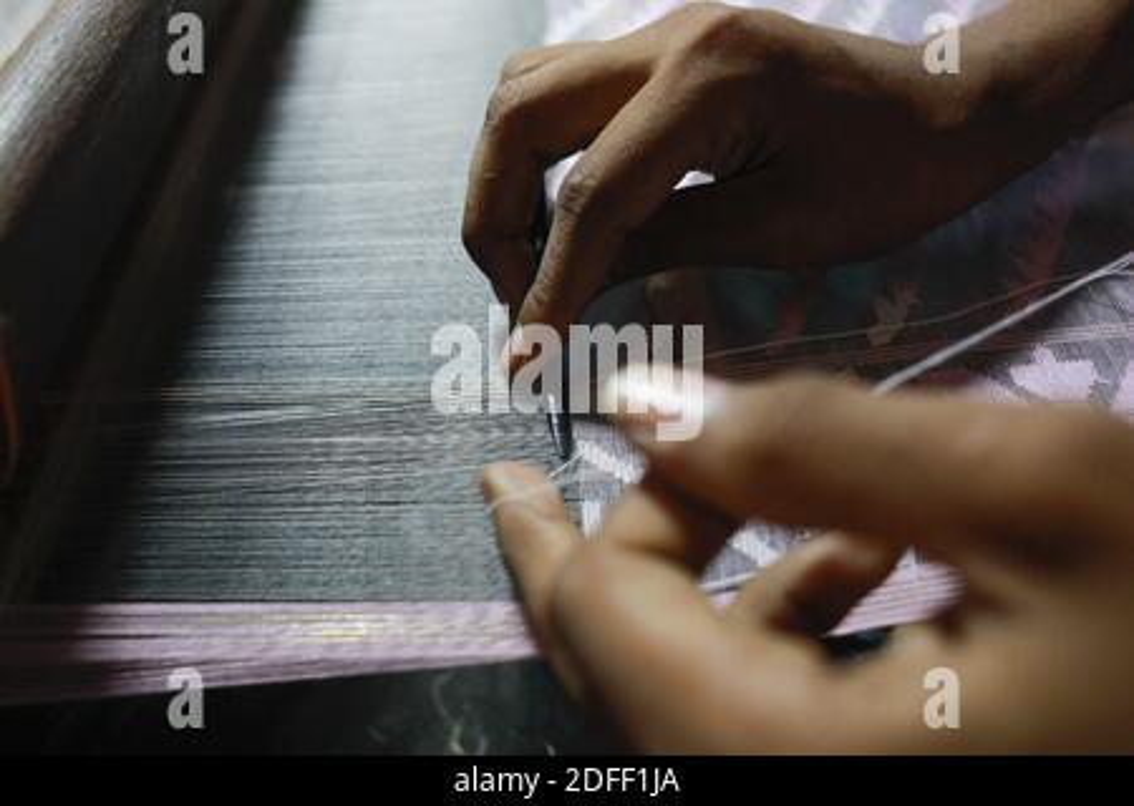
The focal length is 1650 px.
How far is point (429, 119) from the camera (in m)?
0.396
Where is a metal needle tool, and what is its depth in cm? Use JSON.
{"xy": [565, 376], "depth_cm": 31.9}
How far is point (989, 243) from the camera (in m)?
0.345
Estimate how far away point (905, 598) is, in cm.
28.6
